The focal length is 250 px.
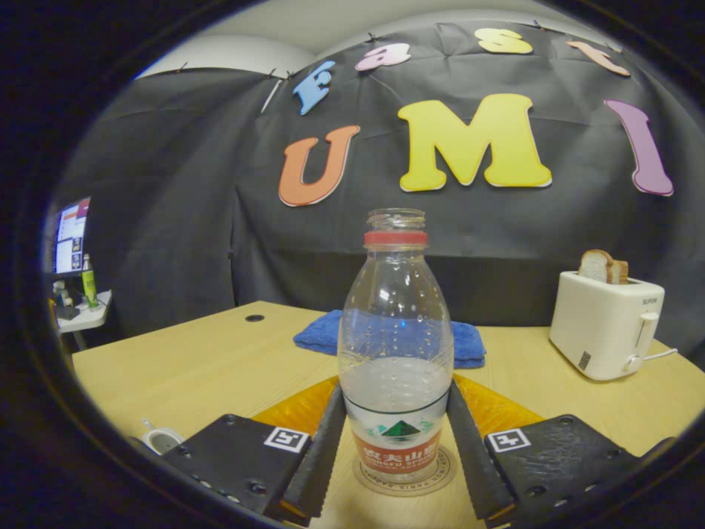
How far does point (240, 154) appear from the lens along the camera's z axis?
100.5 cm

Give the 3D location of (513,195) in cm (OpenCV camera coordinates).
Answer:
(31.6, -16.6, 38.4)

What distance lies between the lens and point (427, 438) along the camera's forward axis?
0.095 meters

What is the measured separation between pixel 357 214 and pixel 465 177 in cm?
29.0

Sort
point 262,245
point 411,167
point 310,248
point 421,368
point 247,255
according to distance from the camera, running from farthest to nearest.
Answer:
1. point 247,255
2. point 262,245
3. point 310,248
4. point 411,167
5. point 421,368

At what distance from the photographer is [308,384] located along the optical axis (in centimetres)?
30.1

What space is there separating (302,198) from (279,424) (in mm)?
749

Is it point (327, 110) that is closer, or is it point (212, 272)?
point (327, 110)

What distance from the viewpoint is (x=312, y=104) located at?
786 mm

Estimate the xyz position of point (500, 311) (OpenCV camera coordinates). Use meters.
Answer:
(0.315, 0.116, 0.436)

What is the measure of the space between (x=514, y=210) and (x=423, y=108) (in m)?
0.397

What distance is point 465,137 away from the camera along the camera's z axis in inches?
17.06

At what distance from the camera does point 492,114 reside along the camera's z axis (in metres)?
0.385

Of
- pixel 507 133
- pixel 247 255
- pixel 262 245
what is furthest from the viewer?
pixel 247 255

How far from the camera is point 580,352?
20.9cm

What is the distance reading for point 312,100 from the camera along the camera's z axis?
2.601 feet

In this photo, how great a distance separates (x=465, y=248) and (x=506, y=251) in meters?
0.089

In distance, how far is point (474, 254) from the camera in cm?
44.3

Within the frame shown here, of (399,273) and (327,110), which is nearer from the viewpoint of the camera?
(399,273)

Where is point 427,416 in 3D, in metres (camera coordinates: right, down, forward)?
(0.033, 0.086, 0.092)

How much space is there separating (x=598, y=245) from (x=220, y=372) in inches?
29.55

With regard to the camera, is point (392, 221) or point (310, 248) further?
point (310, 248)

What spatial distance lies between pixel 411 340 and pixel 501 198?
17.84 inches
